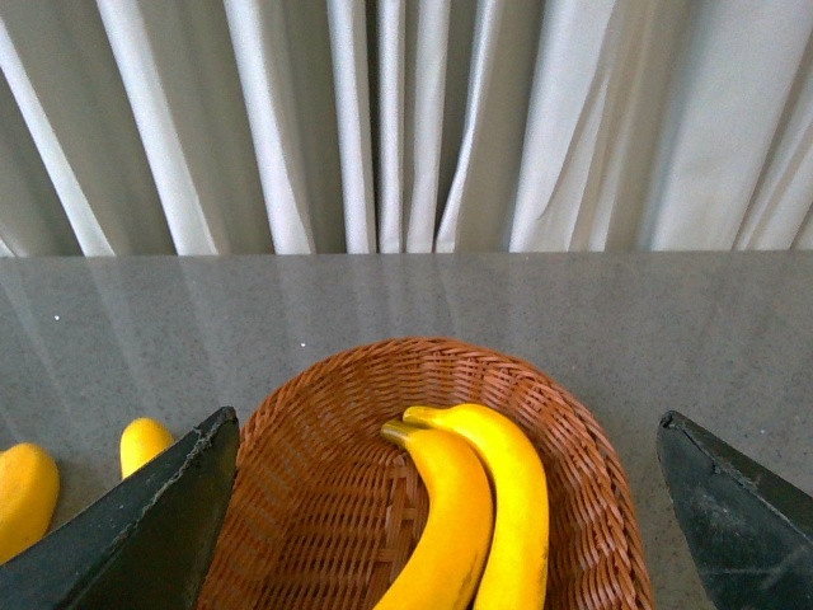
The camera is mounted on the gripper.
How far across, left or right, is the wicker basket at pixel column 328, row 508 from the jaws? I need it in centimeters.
Left 6.1 centimeters.
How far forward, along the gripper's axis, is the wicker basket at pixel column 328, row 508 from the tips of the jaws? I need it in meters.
0.149 meters.
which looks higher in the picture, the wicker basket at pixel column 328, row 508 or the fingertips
The fingertips.
